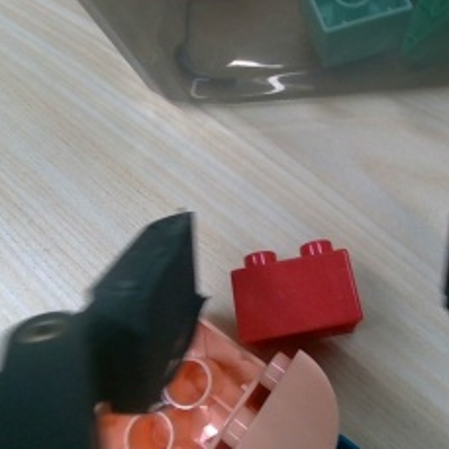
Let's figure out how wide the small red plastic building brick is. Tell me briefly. 20mm
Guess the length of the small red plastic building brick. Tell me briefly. 31mm or so.
